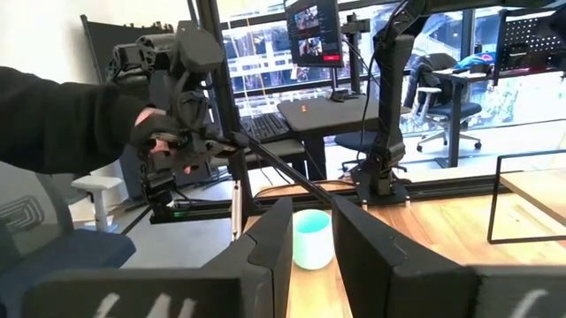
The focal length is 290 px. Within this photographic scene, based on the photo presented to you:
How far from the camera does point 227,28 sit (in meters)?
3.451

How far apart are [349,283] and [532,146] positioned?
407.5 cm

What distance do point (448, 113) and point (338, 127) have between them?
238.1cm

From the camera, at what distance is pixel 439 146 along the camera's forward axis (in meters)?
3.438

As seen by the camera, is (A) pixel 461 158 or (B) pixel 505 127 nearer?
(A) pixel 461 158

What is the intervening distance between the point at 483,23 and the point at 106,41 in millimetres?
4263

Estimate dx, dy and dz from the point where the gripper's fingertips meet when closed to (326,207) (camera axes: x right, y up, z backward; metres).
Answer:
(0.090, -0.107, -0.660)

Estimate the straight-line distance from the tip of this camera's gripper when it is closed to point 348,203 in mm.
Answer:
15

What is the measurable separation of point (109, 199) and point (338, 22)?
10.583 feet

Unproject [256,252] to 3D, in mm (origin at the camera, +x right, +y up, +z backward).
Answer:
(-7, -21, -64)

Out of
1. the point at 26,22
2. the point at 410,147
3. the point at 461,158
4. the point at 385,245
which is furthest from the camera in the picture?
the point at 410,147

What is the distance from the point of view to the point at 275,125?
1.346 metres

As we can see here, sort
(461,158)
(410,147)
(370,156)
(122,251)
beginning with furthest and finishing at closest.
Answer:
(410,147) → (461,158) → (122,251) → (370,156)

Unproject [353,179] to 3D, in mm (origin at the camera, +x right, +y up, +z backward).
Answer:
(189, -57, -849)

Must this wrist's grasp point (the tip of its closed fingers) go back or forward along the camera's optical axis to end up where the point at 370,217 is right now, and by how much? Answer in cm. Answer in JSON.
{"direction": "back", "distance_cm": 2.3}

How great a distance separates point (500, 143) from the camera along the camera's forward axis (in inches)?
130.23

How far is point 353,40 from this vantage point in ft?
4.633

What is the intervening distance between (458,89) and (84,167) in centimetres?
285.5

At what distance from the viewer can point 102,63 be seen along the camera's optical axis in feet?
9.487

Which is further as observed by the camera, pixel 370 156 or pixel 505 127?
pixel 505 127

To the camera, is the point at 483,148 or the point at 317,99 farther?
the point at 483,148

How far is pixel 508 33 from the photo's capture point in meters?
1.917

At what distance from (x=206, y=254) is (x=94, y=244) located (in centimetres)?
89.6

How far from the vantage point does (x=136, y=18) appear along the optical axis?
10.682ft

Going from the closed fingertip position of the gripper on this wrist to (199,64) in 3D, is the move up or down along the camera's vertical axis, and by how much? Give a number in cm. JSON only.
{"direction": "up", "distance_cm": 13.4}

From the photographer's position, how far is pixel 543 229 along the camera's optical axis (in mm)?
574

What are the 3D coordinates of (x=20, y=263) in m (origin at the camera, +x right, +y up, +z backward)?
(-1.226, -0.472, -1.299)
